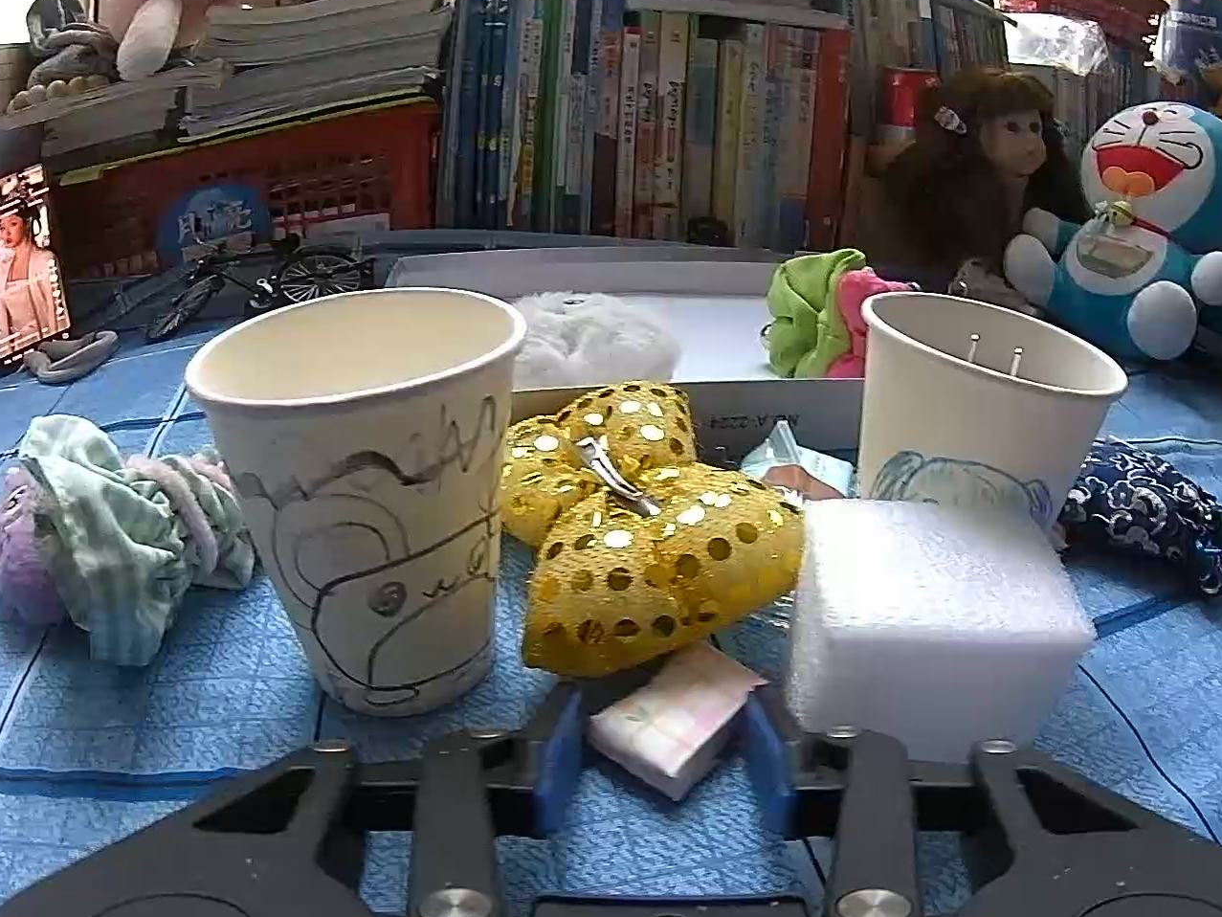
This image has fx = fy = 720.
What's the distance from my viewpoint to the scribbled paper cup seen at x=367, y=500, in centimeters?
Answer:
13 cm
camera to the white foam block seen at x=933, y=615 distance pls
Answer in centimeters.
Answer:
13 cm
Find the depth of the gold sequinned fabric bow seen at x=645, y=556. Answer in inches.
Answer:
7 in
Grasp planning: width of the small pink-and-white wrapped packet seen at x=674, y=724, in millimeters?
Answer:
24 mm
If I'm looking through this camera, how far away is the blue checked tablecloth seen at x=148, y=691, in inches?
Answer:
6 in
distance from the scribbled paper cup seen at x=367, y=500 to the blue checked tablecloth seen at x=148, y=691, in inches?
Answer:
4 in
